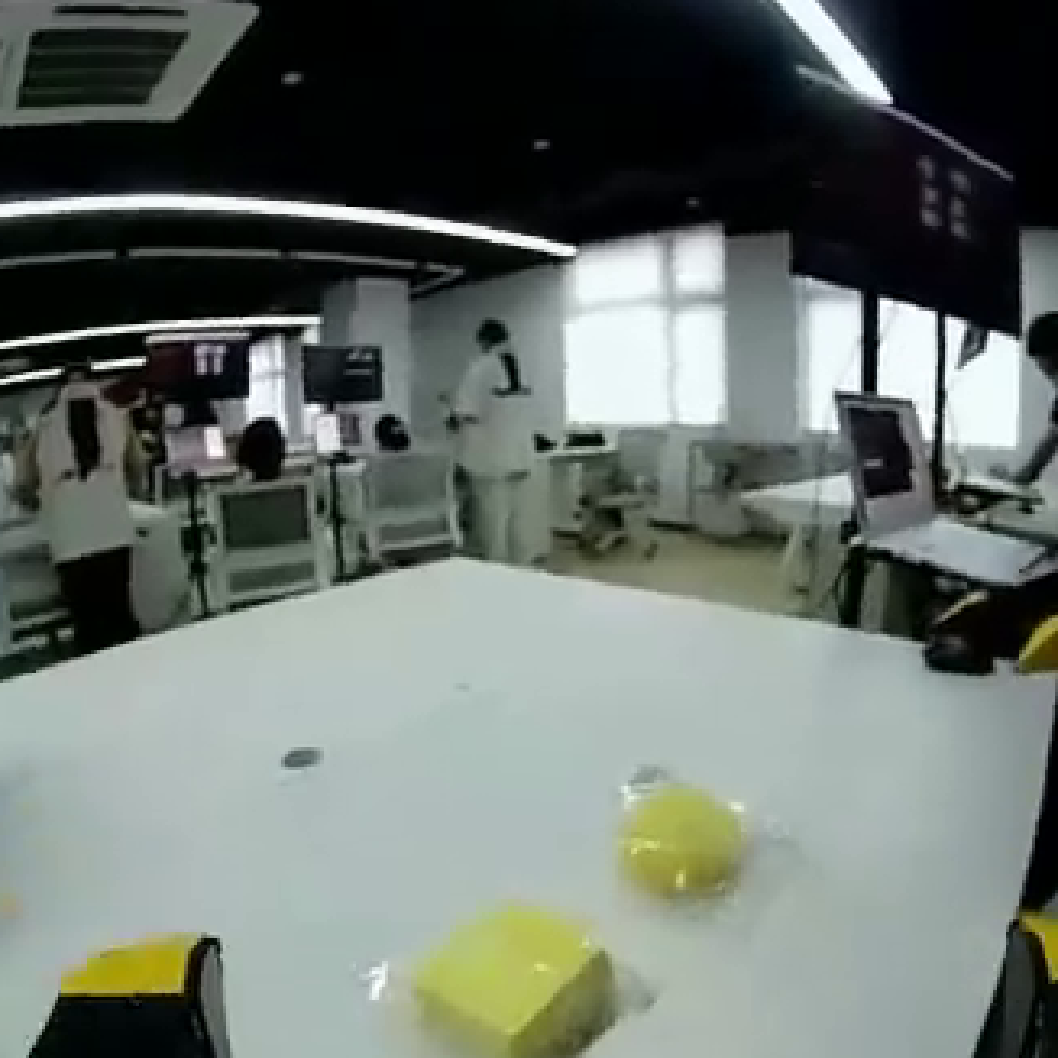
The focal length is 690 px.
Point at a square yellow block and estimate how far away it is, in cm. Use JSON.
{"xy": [516, 988], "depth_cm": 30.3}
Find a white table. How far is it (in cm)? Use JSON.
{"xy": [541, 719], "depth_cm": 69.3}
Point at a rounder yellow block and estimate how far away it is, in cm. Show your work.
Position in the image: (681, 839)
Edges: (619, 837), (749, 837)
Size in pixels = 749 - 619 = 130 px
Physical size ~ 8.8 cm
Distance from the camera = focal length * physical size / size in pixels = 690 * 8.8 / 130 = 46.7 cm
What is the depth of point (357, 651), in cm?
87.8
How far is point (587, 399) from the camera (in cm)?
584.2
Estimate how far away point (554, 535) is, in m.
5.314
